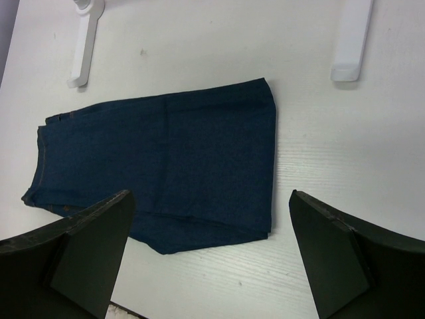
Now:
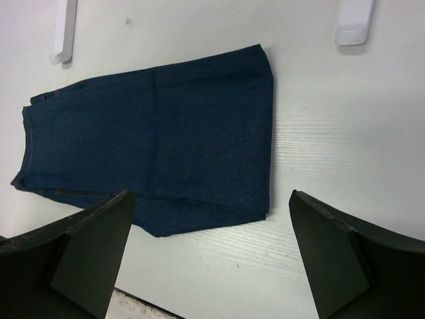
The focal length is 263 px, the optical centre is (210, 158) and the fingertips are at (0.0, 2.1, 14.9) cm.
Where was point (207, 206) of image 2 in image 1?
[212, 225]
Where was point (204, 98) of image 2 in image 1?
[212, 124]
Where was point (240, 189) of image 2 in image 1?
[243, 209]
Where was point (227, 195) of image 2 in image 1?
[231, 214]
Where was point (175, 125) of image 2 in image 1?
[184, 147]
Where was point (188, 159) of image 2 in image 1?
[195, 179]
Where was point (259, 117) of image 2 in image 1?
[263, 142]
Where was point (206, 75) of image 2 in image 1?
[214, 103]
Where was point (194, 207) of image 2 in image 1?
[200, 225]
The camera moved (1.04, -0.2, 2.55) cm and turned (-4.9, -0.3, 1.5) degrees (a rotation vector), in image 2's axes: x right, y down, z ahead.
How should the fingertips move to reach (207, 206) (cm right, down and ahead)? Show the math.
Same point in image 1: (212, 225)
Lens distortion: small
With the camera's turn undone = (212, 225) rotated by (4.9, 0.3, -1.5) degrees = (215, 201)
Parallax in x = 215 - 207 = 8 px, too small to triangulate
Estimated depth ≈ 34.0 cm
Right of the camera = (x - centre x) × depth / focal length = (207 - 210) × 34.0 / 263 = -0.4 cm
Down from the camera = (y - centre y) × depth / focal length = (206 - 158) × 34.0 / 263 = 6.2 cm
Offset = (right, down, depth) - fingertips = (-0.4, 6.2, 34.0) - (0.0, 2.1, 14.9) = (-0.4, 4.1, 19.1) cm
Between the fingers? no
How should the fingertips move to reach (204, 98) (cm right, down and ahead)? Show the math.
Same point in image 1: (212, 124)
Lens distortion: small
With the camera's turn undone = (212, 124) rotated by (4.9, 0.3, -1.5) degrees = (212, 101)
Parallax in x = 212 - 204 = 8 px, too small to triangulate
Estimated depth ≈ 35.4 cm
Right of the camera = (x - centre x) × depth / focal length = (204 - 210) × 35.4 / 263 = -0.8 cm
Down from the camera = (y - centre y) × depth / focal length = (98 - 158) × 35.4 / 263 = -8.1 cm
Offset = (right, down, depth) - fingertips = (-0.8, -8.1, 35.4) - (0.0, 2.1, 14.9) = (-0.8, -10.2, 20.5) cm
Between the fingers? no
